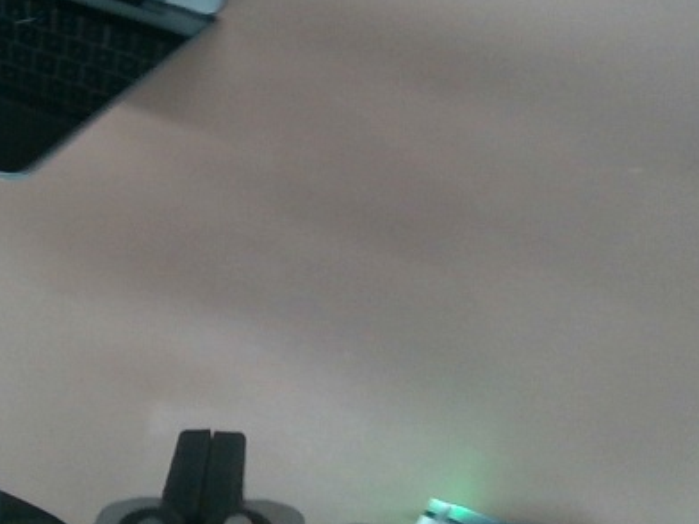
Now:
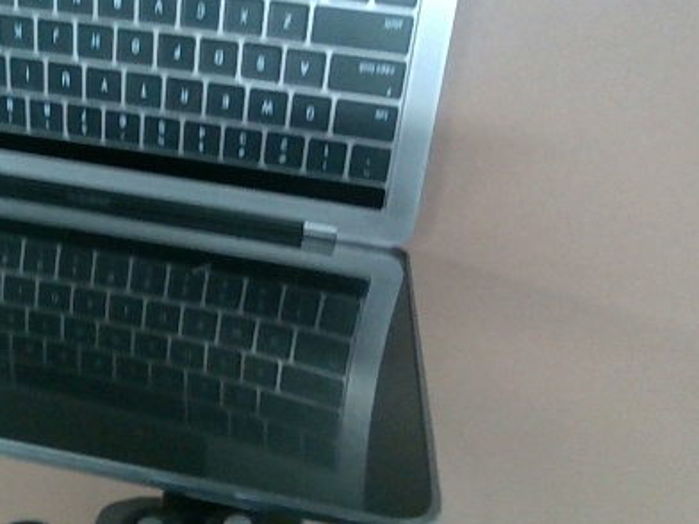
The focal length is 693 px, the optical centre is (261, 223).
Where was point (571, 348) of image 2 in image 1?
[335, 115]
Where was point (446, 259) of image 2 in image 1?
[249, 31]
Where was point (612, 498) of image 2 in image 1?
[359, 237]
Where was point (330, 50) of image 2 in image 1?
out of view
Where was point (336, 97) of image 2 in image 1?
out of view
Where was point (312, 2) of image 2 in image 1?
out of view
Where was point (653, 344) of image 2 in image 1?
[393, 119]
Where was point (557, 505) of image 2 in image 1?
[321, 239]
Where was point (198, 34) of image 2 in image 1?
out of view
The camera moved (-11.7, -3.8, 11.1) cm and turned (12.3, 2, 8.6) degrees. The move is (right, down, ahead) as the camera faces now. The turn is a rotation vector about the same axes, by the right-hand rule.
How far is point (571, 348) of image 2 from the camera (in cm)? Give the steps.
Match in image 1: (335, 115)
Lens distortion: small
Corrected for the turn = (335, 115) rotated by (-12.3, -2, -8.6) degrees = (304, 256)
Disparity in x = 304 - 571 = -267 px
Pixels from centre = 304 - 261 = 43 px
Depth = (focal length * move right - pixels from centre * move ahead) / disparity = (693 * (-11.7) - 43 * 11.1) / (-267) = (-8108.1 - 477.3) / (-267) = -8585.4 / (-267) = 32.2 cm
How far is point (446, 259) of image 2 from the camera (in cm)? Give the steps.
Match in image 1: (249, 31)
Lens distortion: small
Corrected for the turn = (249, 31) rotated by (-12.3, -2, -8.6) degrees = (209, 189)
Disparity in x = 209 - 446 = -237 px
Pixels from centre = 209 - 261 = -52 px
Depth = (focal length * move right - pixels from centre * move ahead) / disparity = (693 * (-11.7) - (-52) * 11.1) / (-237) = (-8108.1 - (-577.2)) / (-237) = -7530.9 / (-237) = 31.8 cm
